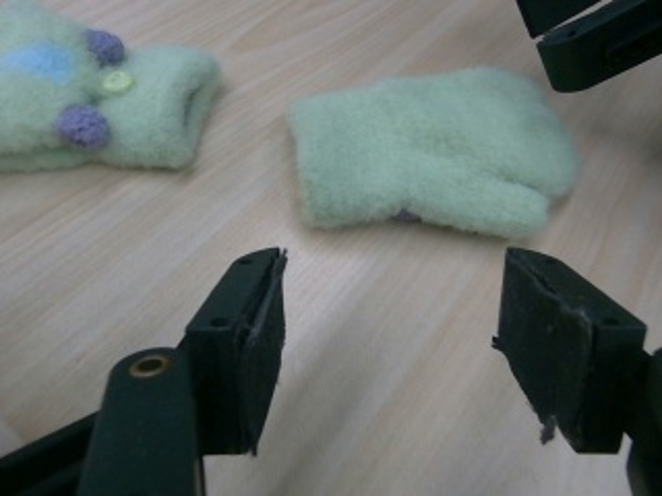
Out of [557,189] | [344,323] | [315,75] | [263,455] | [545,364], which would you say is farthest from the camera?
[315,75]

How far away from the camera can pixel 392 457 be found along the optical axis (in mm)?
130

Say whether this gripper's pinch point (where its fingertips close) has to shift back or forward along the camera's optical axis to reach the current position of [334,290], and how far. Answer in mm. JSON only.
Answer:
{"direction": "forward", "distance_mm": 42}

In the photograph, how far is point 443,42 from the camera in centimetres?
23.0

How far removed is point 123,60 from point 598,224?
203 millimetres

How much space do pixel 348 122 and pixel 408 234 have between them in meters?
0.049

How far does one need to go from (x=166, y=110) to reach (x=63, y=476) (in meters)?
0.129

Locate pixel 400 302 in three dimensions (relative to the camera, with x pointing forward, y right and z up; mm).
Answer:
(155, 24, -19)

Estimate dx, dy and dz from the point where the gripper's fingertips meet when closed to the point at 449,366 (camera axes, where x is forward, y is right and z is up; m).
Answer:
(0.032, 0.023, -0.031)

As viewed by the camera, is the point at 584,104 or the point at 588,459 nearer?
the point at 588,459

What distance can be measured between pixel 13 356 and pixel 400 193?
129 mm

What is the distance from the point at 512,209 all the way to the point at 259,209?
9.2cm

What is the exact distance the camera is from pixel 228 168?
176 mm

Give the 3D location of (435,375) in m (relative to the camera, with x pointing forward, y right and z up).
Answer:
(0.143, 0.034, -0.041)

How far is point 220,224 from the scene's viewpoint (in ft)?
0.537

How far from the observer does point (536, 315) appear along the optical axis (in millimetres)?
84

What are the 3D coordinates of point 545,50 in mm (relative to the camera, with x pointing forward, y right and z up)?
(158, 78, 72)

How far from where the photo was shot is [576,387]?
0.234 ft

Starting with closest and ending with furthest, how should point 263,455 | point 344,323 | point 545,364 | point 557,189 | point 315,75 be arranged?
1. point 545,364
2. point 263,455
3. point 344,323
4. point 557,189
5. point 315,75

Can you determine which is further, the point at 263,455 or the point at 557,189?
the point at 557,189

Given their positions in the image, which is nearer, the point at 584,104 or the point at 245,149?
the point at 245,149

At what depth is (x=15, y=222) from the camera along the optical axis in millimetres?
157

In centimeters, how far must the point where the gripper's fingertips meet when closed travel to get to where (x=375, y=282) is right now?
4.5

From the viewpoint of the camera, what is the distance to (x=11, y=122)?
0.494 feet

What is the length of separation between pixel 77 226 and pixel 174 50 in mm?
81

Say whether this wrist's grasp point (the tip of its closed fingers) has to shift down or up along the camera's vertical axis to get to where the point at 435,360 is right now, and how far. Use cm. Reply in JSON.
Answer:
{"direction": "down", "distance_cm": 2.9}

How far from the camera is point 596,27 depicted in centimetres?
14.4
